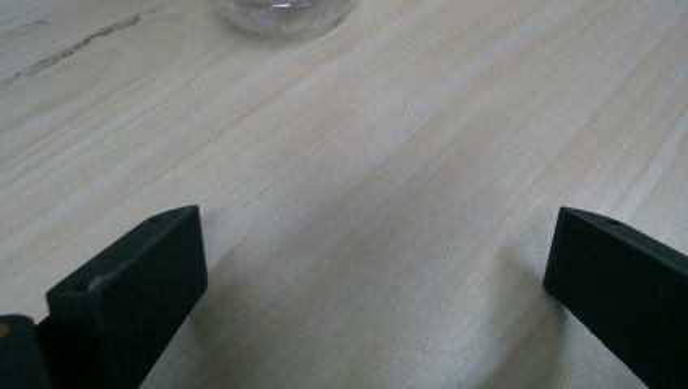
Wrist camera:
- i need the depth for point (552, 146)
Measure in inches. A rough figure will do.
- Roughly 5 in.
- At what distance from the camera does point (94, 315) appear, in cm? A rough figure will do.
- It's about 5 cm away.
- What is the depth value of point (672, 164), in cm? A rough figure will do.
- Depth: 12 cm.
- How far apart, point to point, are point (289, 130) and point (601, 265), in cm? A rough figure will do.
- They're about 10 cm apart.
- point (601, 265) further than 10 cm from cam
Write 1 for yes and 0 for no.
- 0
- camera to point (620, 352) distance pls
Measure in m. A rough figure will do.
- Around 0.07 m.
